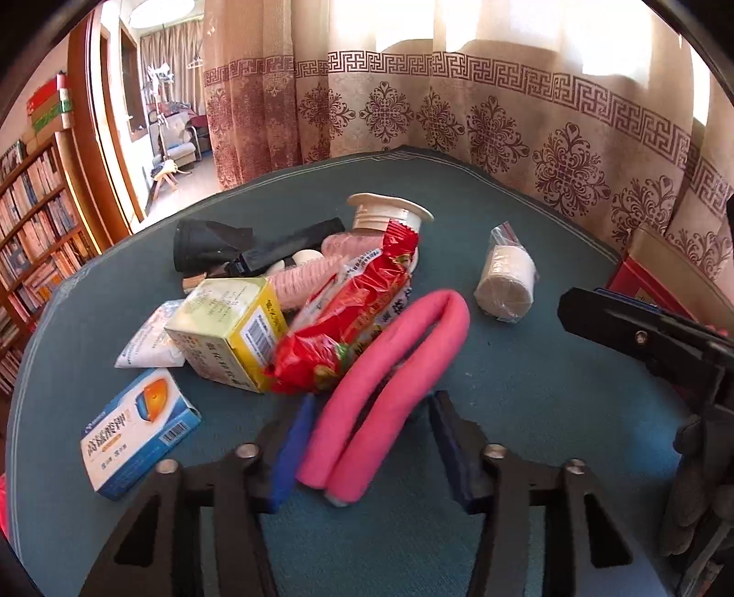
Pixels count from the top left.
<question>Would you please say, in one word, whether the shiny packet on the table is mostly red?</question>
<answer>Yes</answer>
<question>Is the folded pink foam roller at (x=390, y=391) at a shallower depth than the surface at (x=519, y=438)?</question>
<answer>Yes.</answer>
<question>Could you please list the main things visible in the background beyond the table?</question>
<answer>patterned curtains, bookcase, open doorway</answer>
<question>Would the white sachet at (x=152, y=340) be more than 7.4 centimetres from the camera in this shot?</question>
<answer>Yes.</answer>
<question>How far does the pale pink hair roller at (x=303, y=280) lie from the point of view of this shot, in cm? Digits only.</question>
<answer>16.3</answer>
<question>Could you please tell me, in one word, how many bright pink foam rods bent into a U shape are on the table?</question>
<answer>One</answer>
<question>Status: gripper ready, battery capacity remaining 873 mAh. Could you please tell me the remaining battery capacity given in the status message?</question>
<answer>873 mAh</answer>
